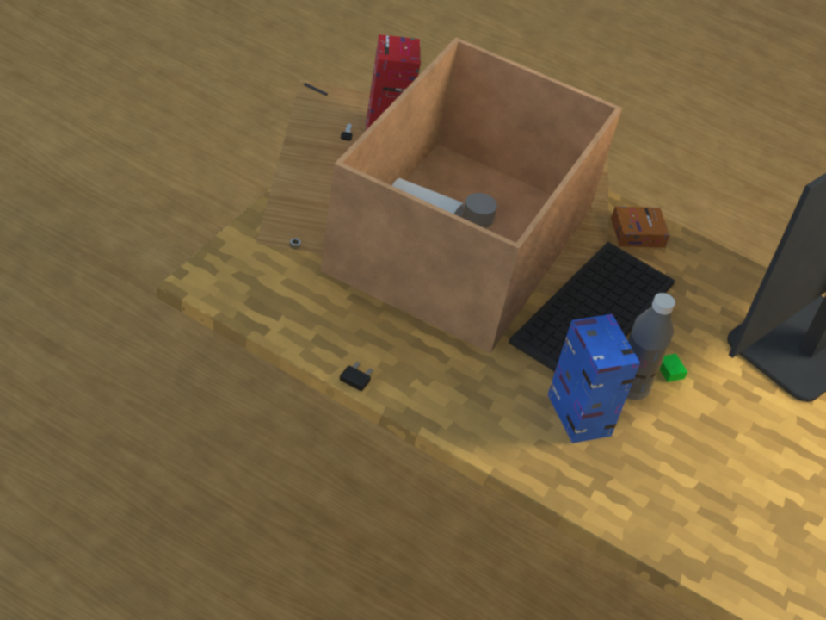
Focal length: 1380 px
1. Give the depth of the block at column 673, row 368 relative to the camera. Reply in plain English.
The range from the camera to the block at column 673, row 368 is 2.09 metres.
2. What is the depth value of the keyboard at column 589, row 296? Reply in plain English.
In this image, the depth of the keyboard at column 589, row 296 is roughly 2.18 metres.
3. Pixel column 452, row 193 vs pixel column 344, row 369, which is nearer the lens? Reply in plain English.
Of pixel column 452, row 193 and pixel column 344, row 369, the one in front from the camera's view is pixel column 344, row 369.
